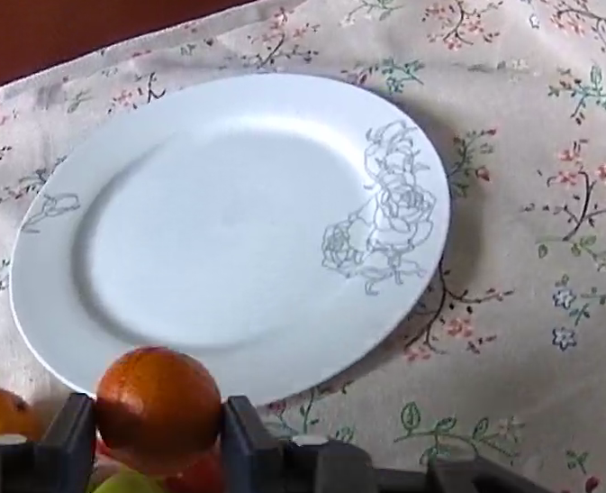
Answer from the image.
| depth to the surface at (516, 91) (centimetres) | 33.4 |
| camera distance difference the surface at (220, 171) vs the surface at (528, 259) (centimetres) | 6.6 |
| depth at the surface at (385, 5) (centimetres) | 39.8 |
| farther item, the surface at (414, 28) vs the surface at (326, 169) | surface at (414, 28) |
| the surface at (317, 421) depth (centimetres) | 23.3 |
